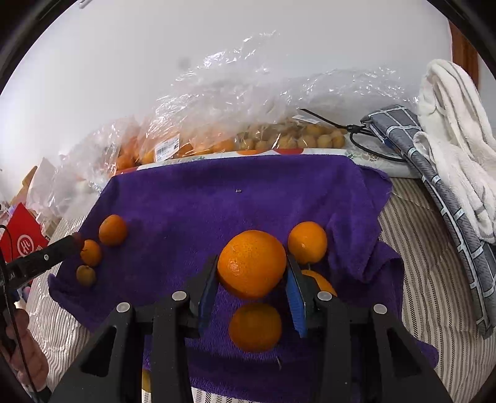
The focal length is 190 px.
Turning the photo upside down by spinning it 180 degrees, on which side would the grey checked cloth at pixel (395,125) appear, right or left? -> left
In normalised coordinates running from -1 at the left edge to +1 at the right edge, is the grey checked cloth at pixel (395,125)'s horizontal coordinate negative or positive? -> positive
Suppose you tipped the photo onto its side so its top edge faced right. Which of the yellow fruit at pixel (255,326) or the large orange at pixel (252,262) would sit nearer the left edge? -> the yellow fruit
